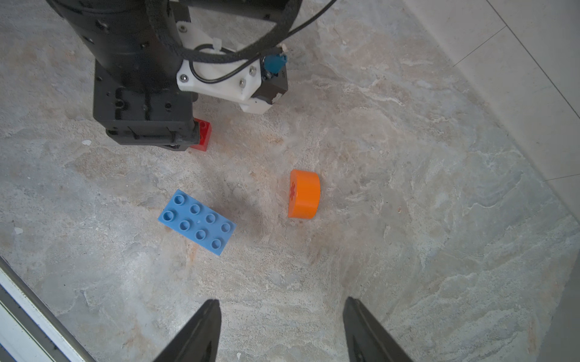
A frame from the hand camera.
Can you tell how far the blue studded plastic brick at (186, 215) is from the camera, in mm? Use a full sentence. The estimated depth of the blue studded plastic brick at (186, 215) from the camera is 190 mm.
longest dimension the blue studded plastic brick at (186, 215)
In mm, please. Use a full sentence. In the real world, the longest dimension of the blue studded plastic brick at (186, 215) is about 63 mm.
